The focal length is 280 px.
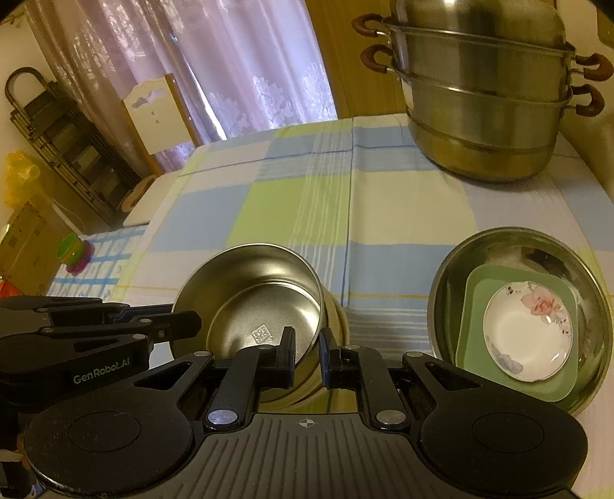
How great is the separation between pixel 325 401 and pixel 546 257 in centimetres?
28.2

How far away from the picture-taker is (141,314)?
16.5 centimetres

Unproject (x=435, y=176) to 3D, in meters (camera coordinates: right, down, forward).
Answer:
(0.195, -0.136, 0.387)

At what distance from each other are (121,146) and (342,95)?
1.95m

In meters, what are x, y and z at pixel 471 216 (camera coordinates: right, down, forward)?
(0.217, -0.067, 0.329)

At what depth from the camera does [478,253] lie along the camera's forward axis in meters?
0.27

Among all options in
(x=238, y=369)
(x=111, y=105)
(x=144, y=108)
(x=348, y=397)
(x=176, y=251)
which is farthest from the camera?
(x=111, y=105)

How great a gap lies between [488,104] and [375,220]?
21.7cm

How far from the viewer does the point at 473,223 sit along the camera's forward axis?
323mm

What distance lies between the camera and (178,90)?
3.492 feet

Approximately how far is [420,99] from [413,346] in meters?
0.31

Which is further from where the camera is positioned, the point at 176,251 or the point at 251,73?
the point at 251,73

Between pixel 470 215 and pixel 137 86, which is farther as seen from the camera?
pixel 137 86

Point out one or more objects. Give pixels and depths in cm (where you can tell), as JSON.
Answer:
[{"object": "tall stacked steel steamer pot", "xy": [484, 100], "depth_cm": 24.9}, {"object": "small white floral dish", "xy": [526, 334], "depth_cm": 21.8}, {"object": "steel bowl", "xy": [261, 296], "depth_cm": 21.0}, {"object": "green square plate", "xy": [476, 319], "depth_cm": 25.0}, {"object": "white chair", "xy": [153, 115], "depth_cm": 114.9}, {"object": "cream-white bowl", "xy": [338, 319]}]

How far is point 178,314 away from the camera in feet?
0.59

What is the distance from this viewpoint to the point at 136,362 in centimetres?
12.2

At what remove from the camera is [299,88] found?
50.61 inches

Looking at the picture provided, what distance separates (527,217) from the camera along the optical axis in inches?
11.84
